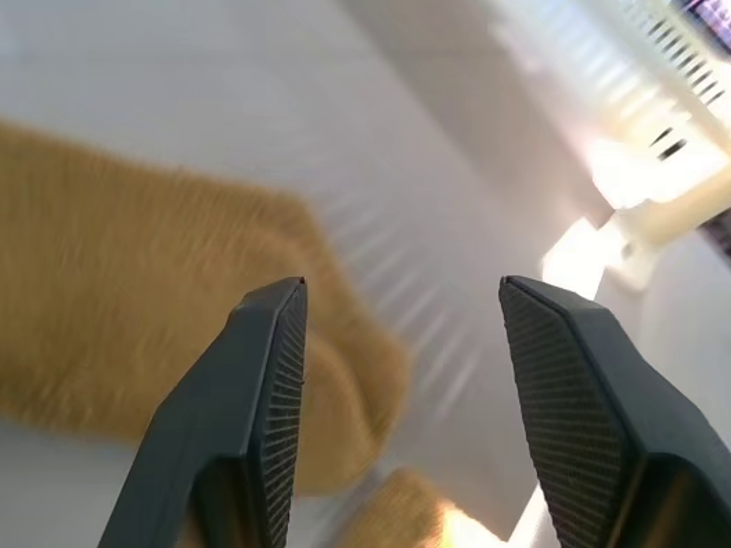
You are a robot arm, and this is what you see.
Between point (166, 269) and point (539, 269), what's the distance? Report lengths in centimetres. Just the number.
20.3
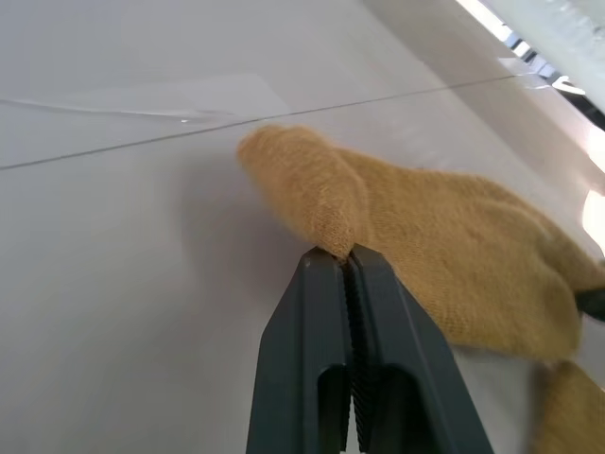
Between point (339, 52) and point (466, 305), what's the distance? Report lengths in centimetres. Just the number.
20.9
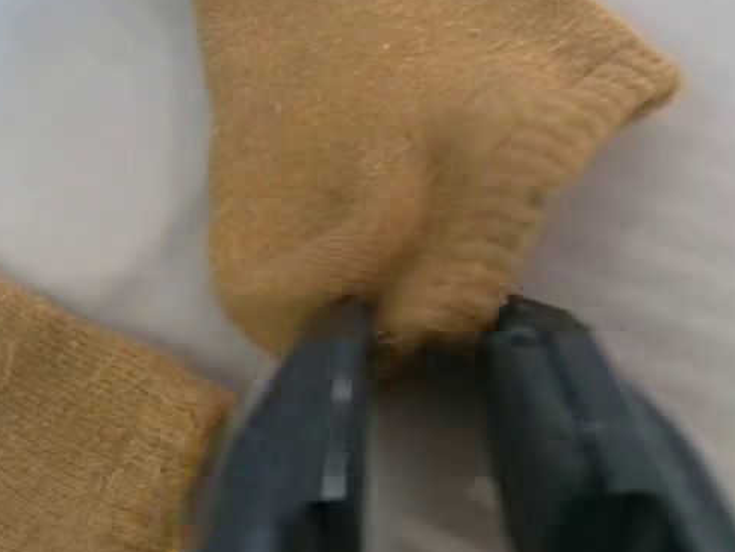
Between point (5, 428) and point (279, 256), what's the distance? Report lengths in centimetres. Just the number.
5.1
